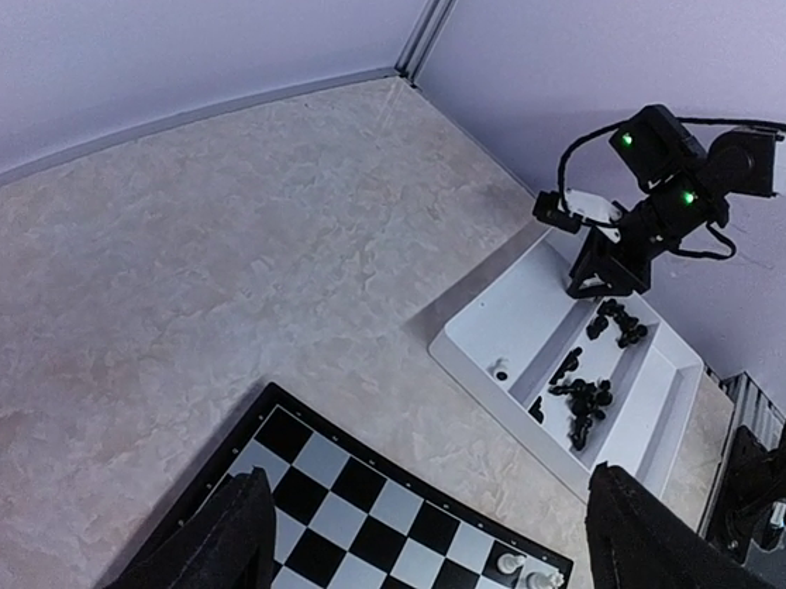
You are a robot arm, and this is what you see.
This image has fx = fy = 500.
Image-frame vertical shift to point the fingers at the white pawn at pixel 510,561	down
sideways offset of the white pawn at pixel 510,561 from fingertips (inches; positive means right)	2.6
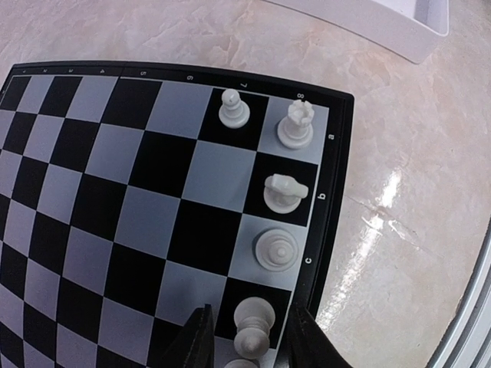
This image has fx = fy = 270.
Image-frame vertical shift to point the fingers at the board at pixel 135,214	up
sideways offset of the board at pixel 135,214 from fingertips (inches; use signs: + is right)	-2.3
